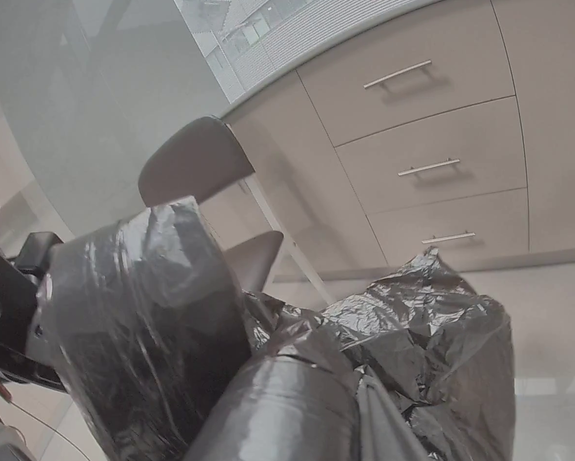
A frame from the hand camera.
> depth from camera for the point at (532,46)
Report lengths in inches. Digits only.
10.4
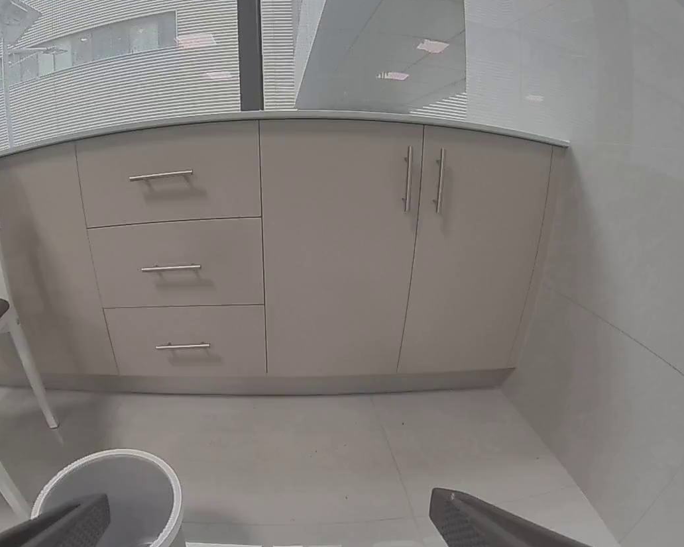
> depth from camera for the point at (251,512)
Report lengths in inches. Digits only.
23.7
